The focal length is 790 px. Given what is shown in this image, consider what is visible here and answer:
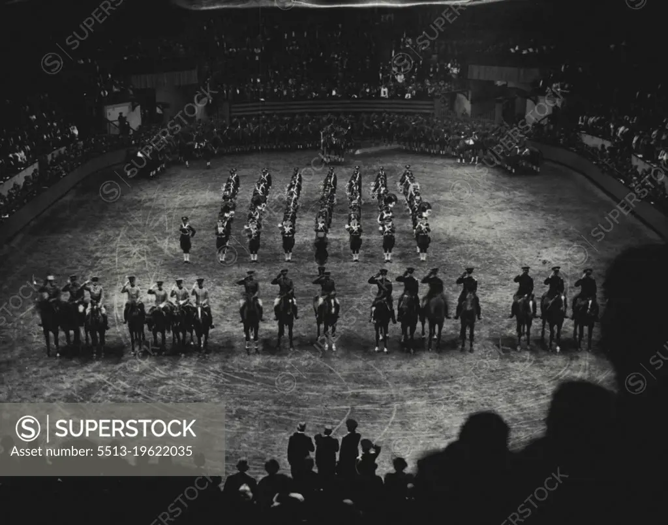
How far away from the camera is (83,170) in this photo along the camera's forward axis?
35.2m

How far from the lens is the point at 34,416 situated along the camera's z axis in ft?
48.2

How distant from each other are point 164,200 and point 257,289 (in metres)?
15.7

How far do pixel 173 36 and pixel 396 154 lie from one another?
19.3 m

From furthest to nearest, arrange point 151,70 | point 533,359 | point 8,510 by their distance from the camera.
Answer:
1. point 151,70
2. point 533,359
3. point 8,510

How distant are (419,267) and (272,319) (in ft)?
18.2

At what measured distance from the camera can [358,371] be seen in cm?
1650

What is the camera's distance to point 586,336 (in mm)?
18031

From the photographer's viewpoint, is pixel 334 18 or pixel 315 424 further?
pixel 334 18

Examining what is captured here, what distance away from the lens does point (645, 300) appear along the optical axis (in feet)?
65.2

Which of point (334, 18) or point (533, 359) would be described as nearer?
point (533, 359)

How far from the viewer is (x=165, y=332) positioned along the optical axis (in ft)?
58.9

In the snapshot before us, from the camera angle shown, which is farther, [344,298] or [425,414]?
[344,298]

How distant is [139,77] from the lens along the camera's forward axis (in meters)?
44.3

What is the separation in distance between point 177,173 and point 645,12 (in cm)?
2364

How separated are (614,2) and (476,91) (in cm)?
1171

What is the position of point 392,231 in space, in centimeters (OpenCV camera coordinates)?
(171, -91, 2303)

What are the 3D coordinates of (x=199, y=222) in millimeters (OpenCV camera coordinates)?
(-4839, -1418, 28234)

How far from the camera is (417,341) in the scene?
18.0 meters

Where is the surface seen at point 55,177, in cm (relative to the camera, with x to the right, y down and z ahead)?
(-1115, -340, 3142)

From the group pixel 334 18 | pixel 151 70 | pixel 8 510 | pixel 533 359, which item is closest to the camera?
pixel 8 510

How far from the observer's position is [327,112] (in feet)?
157

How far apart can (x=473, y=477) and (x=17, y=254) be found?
19030mm
